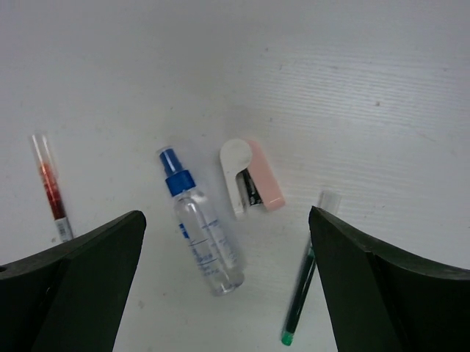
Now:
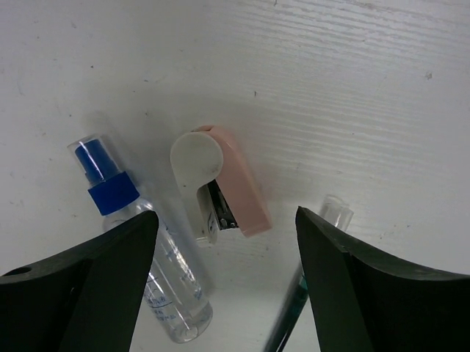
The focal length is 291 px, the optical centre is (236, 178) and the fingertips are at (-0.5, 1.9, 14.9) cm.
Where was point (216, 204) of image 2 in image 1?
[247, 187]
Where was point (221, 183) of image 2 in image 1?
[251, 171]
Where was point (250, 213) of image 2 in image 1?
[271, 192]
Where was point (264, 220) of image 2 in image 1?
[281, 197]
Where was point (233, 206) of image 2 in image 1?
[259, 187]
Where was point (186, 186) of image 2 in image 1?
[229, 172]
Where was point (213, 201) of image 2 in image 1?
[245, 185]
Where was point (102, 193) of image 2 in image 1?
[173, 181]
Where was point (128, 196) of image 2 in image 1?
[189, 184]
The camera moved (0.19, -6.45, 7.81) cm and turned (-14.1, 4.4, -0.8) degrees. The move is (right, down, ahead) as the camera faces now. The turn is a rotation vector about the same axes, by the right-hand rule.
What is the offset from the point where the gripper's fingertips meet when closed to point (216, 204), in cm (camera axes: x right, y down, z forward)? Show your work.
Same point in image 1: (247, 187)
Lens distortion: small
Corrected for the turn = (247, 187) rotated by (14.1, -4.4, 0.8) degrees = (225, 114)
Shift in y = 114 - 204 = -90 px
Pixels from centre = 114 - 178 = -64 px
Depth = (focal length * move down - pixels from centre * move ahead) / shift = (291 * (-6.45) - (-64) * 7.81) / (-90) = (-1876.95 - (-499.84)) / (-90) = -1377.11 / (-90) = 15.3 cm
Right of the camera = (x - centre x) * depth / focal length = (216 - 236) * 15.3 / 291 = -1.1 cm
Down from the camera = (y - centre y) * depth / focal length = (204 - 178) * 15.3 / 291 = 1.4 cm
From the fingertips = (right, down, depth) - fingertips = (-1.1, 1.4, 15.3) - (-0.5, 1.9, 14.9) = (-0.6, -0.5, 0.4) cm
Between the fingers? maybe
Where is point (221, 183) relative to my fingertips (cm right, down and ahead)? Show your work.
Same point in image 1: (251, 171)
Lens distortion: small
Corrected for the turn = (251, 171) rotated by (14.1, -4.4, 0.8) degrees = (229, 97)
Shift in y = 97 - 183 = -86 px
Pixels from centre = 97 - 178 = -81 px
Depth = (focal length * move down - pixels from centre * move ahead) / shift = (291 * (-6.45) - (-81) * 7.81) / (-86) = (-1876.95 - (-632.61)) / (-86) = -1244.34 / (-86) = 14.5 cm
Right of the camera = (x - centre x) * depth / focal length = (221 - 236) * 14.5 / 291 = -0.7 cm
Down from the camera = (y - centre y) * depth / focal length = (183 - 178) * 14.5 / 291 = 0.2 cm
From the fingertips = (right, down, depth) - fingertips = (-0.7, 0.2, 14.5) - (-0.5, 1.9, 14.9) = (-0.2, -1.7, -0.4) cm
Between the fingers? maybe
